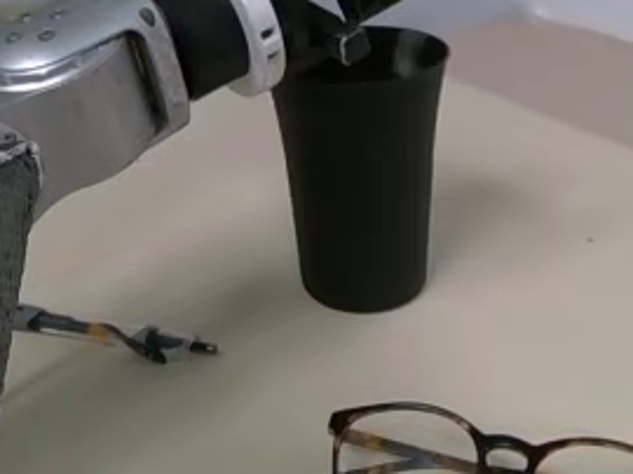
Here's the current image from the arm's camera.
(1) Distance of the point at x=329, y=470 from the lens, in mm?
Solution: 352mm
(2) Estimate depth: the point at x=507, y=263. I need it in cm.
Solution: 47.6cm
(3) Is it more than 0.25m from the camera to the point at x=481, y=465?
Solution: Yes
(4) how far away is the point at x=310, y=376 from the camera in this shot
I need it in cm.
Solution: 40.2cm
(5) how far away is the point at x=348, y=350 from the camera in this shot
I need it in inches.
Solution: 16.4in
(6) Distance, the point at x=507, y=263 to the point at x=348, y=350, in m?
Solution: 0.107m
